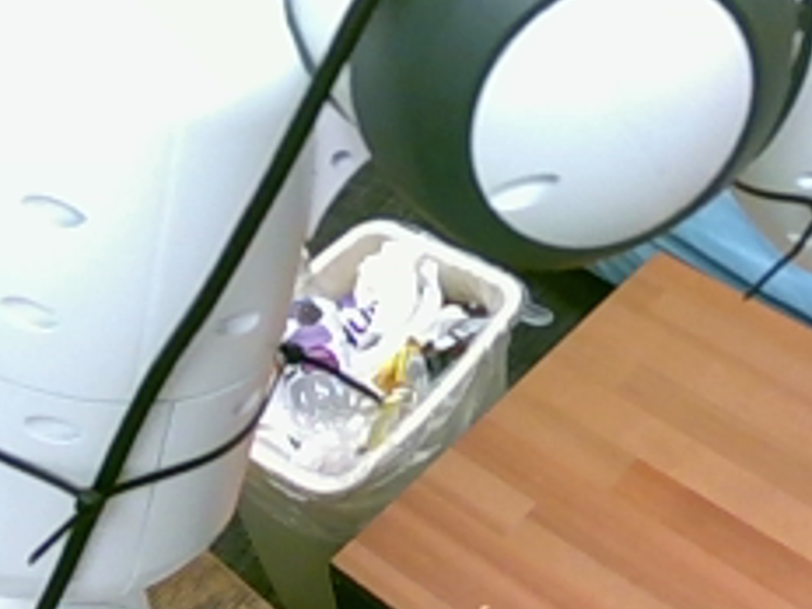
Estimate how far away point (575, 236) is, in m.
0.34
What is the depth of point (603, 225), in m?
0.34
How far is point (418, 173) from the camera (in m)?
0.34
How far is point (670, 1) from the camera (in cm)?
31.1
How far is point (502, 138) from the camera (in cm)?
31.8
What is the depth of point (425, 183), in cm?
33.6
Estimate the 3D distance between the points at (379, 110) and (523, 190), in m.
0.04
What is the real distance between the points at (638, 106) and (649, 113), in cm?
0.3
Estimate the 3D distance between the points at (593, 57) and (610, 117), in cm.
1.4
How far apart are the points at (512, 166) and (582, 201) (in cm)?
1.9
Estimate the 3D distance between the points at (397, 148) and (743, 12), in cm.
9.0
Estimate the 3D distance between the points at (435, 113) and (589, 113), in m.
0.04
